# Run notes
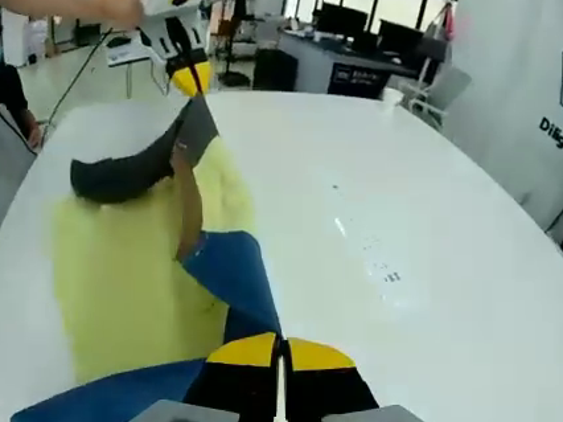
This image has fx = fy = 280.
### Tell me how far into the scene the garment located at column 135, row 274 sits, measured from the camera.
29.6 centimetres

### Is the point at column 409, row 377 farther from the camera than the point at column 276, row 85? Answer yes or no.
No

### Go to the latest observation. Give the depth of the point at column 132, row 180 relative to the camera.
37.6 centimetres

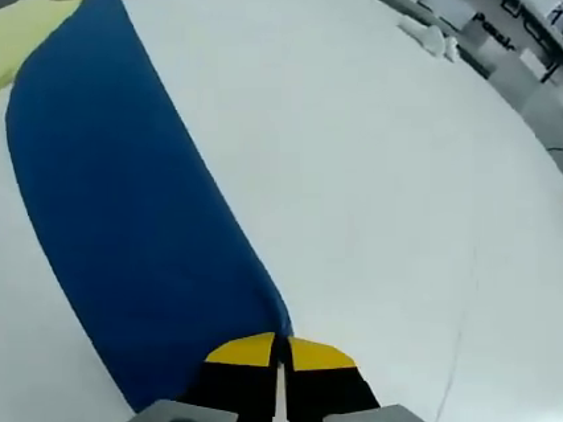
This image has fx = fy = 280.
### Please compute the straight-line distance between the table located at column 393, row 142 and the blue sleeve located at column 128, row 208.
21.1 centimetres

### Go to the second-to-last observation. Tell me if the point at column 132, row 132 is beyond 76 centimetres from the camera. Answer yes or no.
No

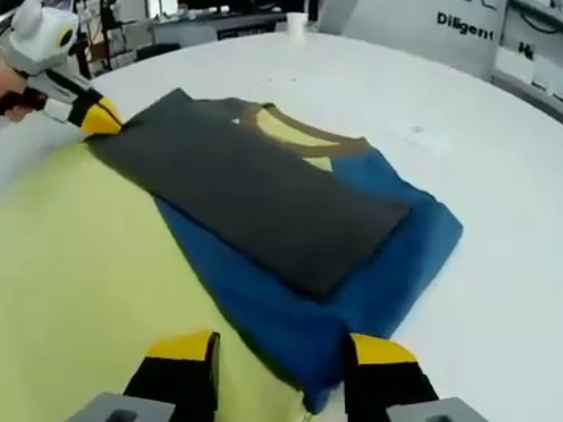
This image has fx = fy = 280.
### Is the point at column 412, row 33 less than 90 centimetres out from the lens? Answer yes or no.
No

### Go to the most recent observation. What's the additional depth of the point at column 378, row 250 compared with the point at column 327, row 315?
2.7 centimetres

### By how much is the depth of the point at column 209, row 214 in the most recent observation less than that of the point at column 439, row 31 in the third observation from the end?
164.0 centimetres

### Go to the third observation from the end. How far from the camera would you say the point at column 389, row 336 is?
28.6 centimetres

